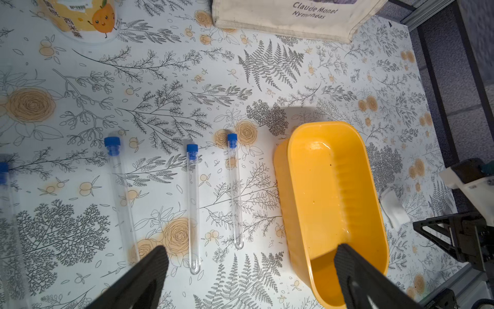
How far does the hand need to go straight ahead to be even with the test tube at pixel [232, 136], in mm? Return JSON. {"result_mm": 188}
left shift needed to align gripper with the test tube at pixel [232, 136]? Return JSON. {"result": true}
